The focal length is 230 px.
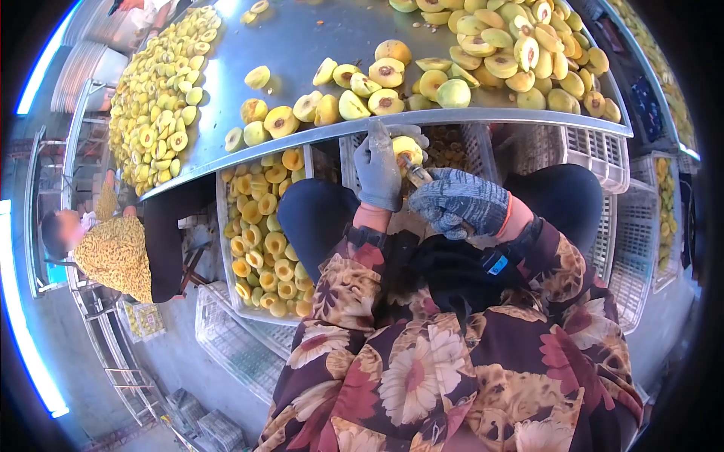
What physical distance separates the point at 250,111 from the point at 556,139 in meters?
0.678

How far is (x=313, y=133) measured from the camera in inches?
14.51

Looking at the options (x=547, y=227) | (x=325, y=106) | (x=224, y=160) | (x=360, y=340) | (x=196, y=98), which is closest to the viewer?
(x=547, y=227)

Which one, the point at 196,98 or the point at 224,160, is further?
the point at 196,98

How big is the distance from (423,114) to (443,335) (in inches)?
11.96

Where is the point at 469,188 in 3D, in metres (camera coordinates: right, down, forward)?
(0.129, -0.044, 0.234)

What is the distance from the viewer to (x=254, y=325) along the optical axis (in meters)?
0.706

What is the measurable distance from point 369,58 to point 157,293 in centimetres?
109.9

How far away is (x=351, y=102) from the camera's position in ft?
1.094

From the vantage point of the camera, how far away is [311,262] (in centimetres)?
37.4

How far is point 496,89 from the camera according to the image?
32.3 cm

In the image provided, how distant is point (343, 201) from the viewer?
1.203 feet

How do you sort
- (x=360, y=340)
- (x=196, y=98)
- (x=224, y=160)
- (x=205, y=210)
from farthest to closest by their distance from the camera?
(x=205, y=210), (x=196, y=98), (x=224, y=160), (x=360, y=340)

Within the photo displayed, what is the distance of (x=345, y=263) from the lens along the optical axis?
310 millimetres

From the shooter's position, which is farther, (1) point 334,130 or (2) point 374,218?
(1) point 334,130

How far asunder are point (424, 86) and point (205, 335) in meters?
1.196

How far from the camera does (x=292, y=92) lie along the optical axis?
1.425 feet

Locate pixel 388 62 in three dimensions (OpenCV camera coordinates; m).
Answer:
(0.061, -0.294, 0.331)

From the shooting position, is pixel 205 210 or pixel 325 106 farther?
pixel 205 210

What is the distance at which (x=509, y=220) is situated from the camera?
0.226 meters

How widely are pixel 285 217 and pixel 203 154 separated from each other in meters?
0.383

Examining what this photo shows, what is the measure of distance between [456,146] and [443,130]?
3.11 inches

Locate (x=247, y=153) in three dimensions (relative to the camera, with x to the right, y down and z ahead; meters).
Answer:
(-0.215, -0.152, 0.417)
